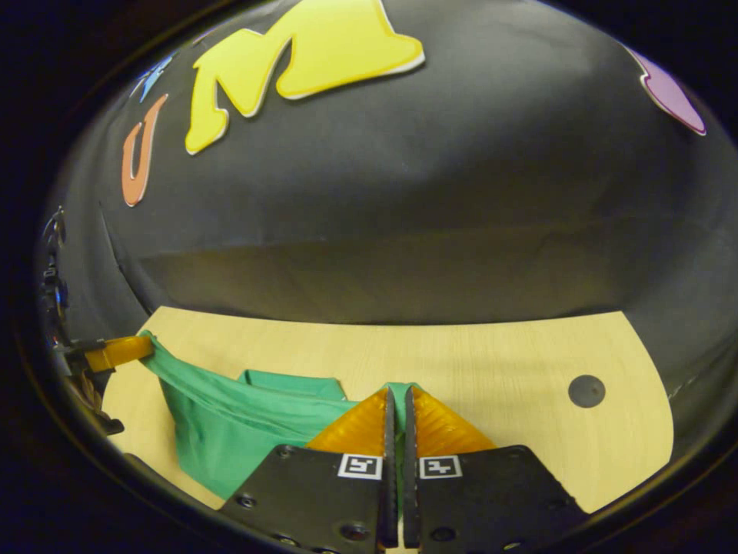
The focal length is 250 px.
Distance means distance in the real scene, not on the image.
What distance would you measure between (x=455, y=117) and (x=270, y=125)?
0.182 m

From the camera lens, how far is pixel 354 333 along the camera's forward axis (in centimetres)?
35.3

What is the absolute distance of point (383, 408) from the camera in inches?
4.36

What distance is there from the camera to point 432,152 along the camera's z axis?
179mm

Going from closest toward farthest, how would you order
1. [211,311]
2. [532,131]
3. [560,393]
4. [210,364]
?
1. [532,131]
2. [560,393]
3. [210,364]
4. [211,311]

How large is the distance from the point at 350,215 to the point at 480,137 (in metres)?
0.150

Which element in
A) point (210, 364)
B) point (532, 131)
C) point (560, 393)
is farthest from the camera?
point (210, 364)

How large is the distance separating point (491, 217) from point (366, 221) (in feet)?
0.403

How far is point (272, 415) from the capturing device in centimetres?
22.4

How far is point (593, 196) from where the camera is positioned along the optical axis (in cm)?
15.4

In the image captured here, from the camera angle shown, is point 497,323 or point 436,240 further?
point 497,323

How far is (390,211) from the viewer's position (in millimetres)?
227

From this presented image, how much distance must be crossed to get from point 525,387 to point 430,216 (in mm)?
242

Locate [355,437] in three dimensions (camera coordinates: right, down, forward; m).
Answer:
(-0.009, 0.076, 0.083)

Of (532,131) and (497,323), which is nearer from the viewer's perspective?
(532,131)

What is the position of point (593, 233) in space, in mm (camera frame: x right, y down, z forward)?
(240, -58, 180)

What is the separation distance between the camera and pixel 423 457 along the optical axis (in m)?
0.066

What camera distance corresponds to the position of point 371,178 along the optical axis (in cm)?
20.9

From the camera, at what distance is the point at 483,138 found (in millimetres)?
157

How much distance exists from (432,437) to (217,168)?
362mm

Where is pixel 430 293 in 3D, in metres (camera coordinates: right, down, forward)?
(0.074, 0.023, 0.294)

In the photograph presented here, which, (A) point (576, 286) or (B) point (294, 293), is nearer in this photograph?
(A) point (576, 286)

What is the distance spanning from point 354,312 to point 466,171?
0.255 metres
